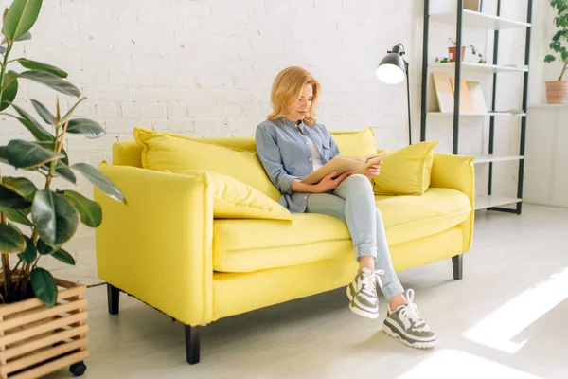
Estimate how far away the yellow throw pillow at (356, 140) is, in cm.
302.1
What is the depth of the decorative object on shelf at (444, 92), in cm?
429.7
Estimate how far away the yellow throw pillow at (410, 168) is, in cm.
279.3
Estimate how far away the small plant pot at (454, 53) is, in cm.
411.7
